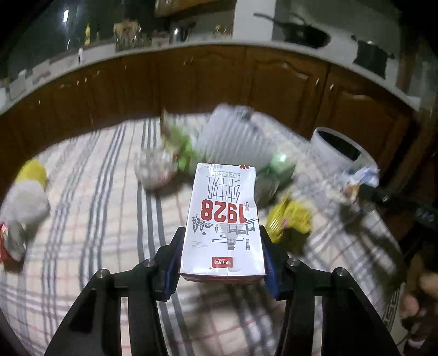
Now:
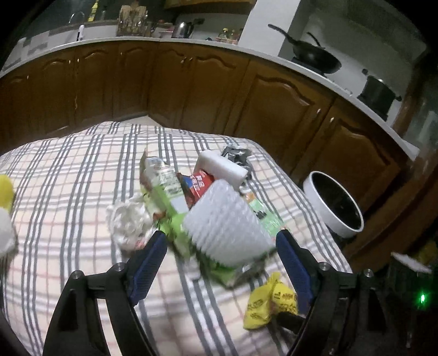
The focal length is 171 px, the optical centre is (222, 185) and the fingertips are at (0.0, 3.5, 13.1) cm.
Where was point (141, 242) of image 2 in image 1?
[163, 176]
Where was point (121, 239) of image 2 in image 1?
[146, 174]
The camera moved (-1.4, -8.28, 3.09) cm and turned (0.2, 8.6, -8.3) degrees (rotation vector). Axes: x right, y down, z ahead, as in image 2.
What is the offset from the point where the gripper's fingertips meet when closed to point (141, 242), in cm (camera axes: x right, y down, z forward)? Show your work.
In image 1: (163, 176)
Lens distortion: too large to triangulate
Depth ≈ 16.1 cm
Right of the camera ≈ -8.6 cm
Down from the camera ≈ 6.2 cm
From the fingertips = (right, down, depth) − fingertips = (-8.6, 6.2, 16.1) − (0.0, 3.5, 13.1) = (-8.6, 2.7, 3.0) cm
Would the fingertips close on that exact spot? no
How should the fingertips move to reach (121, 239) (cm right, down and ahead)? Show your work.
In image 1: (146, 174)
Lens distortion: too large to triangulate
Depth ≈ 15.1 cm
Right of the camera ≈ -10.6 cm
Down from the camera ≈ 5.7 cm
From the fingertips = (right, down, depth) − fingertips = (-10.6, 5.7, 15.1) − (0.0, 3.5, 13.1) = (-10.6, 2.2, 2.0) cm
Would the fingertips close on that exact spot? no
